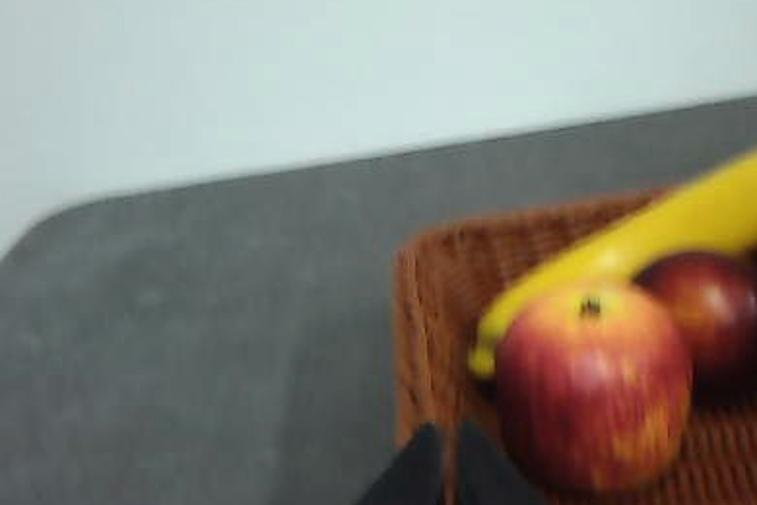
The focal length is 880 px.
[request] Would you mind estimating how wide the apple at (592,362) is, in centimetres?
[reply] roughly 6.5 cm
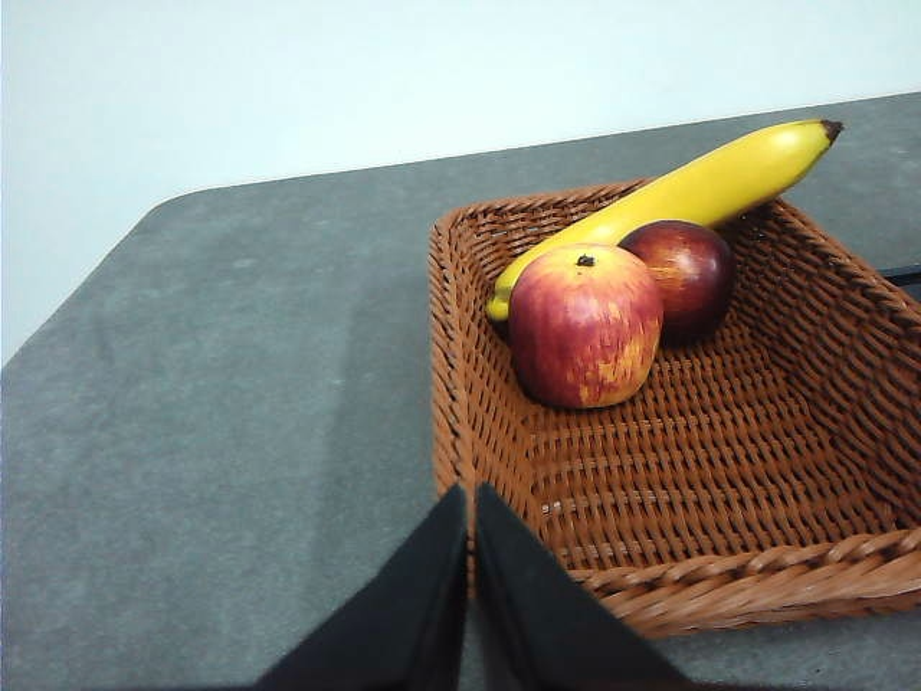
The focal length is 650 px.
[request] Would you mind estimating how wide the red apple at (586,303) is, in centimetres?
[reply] roughly 6.5 cm
